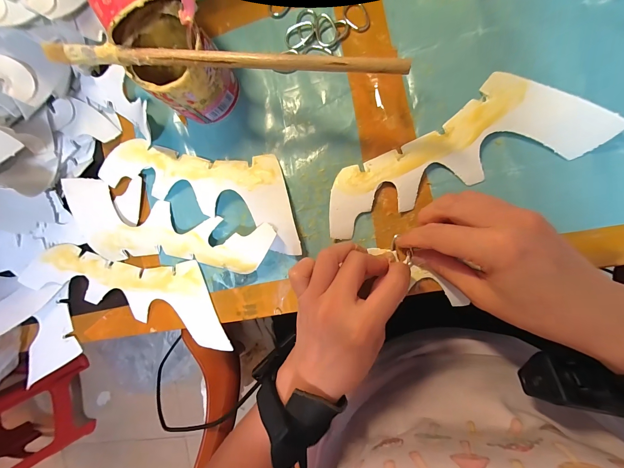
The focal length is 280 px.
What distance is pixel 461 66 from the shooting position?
0.764 feet

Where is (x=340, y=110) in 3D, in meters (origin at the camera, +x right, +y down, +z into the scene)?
(0.026, -0.111, 0.251)

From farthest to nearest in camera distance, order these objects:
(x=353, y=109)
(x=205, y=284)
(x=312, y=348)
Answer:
(x=205, y=284) → (x=353, y=109) → (x=312, y=348)

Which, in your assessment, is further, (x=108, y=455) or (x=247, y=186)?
(x=108, y=455)

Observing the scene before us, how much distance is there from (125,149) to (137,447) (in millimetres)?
1418

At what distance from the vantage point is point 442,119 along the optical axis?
0.779 ft

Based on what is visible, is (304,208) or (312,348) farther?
(304,208)

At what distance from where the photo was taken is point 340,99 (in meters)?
0.252

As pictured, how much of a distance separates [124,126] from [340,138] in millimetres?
220

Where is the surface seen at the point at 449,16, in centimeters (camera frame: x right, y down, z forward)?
(11.5, -18.1, 23.4)

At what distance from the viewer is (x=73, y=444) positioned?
44.19 inches

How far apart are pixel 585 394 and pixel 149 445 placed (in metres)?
1.506

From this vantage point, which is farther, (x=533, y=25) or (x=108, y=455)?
(x=108, y=455)

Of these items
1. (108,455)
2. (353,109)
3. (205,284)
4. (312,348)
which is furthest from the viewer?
(108,455)

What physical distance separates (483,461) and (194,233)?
27.5cm

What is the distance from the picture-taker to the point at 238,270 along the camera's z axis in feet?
0.873

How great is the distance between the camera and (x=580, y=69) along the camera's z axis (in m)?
0.221

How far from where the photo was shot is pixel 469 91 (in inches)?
9.14

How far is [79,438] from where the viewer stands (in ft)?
3.667

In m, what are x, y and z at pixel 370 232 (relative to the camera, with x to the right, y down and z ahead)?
(0.053, -0.002, 0.253)

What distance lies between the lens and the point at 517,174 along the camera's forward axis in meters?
0.231

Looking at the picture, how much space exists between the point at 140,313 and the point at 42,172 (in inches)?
6.72

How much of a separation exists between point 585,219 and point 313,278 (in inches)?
8.84
